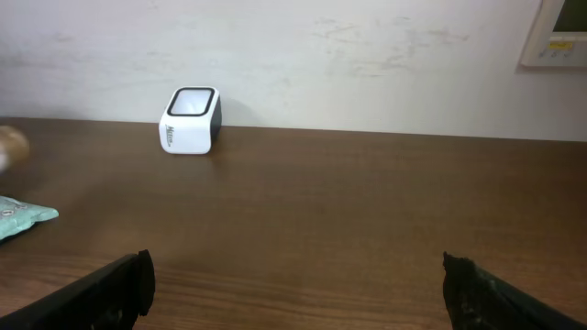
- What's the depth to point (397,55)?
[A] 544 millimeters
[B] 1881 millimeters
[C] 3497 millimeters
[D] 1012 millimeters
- [A]
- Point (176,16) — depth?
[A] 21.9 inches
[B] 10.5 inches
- [A]
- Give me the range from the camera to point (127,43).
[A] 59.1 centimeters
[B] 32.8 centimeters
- [A]
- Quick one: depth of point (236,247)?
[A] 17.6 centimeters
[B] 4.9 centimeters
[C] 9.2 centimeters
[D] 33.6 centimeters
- [D]
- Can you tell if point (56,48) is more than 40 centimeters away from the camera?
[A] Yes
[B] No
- [A]
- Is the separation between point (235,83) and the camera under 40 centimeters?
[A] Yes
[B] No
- [B]
